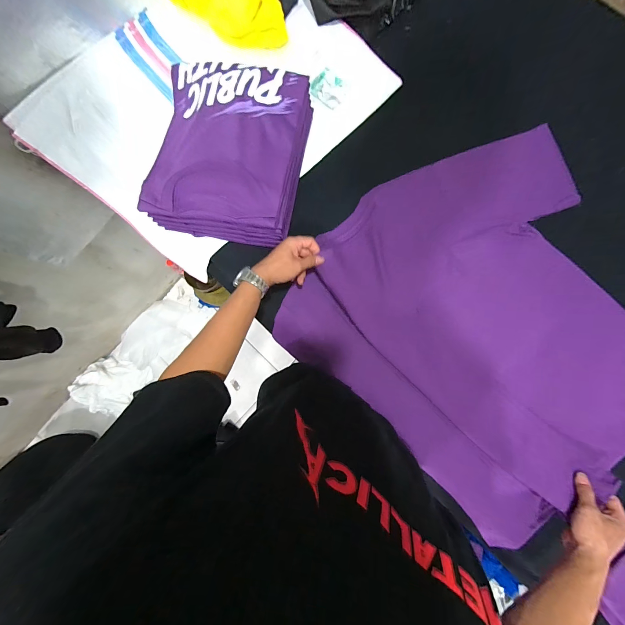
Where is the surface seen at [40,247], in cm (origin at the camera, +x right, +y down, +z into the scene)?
(-82.8, -19.9, 85.3)

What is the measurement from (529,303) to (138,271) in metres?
1.38

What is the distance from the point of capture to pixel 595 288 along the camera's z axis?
558 mm

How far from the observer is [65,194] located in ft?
2.78

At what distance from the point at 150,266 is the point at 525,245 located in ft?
4.41

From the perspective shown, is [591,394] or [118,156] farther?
[118,156]

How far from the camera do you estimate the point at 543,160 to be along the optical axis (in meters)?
0.57

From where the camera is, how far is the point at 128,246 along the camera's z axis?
43.90 inches

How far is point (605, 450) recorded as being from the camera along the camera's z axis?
51.9cm

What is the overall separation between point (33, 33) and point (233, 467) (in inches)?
36.09

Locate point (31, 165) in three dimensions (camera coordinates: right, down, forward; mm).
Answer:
(-768, -401, 768)

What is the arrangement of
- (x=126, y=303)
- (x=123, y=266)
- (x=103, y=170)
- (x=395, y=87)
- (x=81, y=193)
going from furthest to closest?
(x=126, y=303)
(x=123, y=266)
(x=81, y=193)
(x=103, y=170)
(x=395, y=87)

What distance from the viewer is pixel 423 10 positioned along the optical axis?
0.63 metres

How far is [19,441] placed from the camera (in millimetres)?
1319

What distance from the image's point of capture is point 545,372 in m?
0.56

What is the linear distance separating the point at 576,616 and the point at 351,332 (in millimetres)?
516

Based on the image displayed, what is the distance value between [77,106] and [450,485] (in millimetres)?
1205

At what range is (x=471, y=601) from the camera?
20.4 cm

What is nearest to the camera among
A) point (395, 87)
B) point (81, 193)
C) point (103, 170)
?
point (395, 87)

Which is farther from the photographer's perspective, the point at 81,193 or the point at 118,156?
the point at 81,193

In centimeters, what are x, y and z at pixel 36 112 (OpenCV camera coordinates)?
(-60.6, -43.9, 61.8)

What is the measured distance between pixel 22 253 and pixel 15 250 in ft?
0.06

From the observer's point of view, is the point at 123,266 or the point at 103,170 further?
the point at 123,266
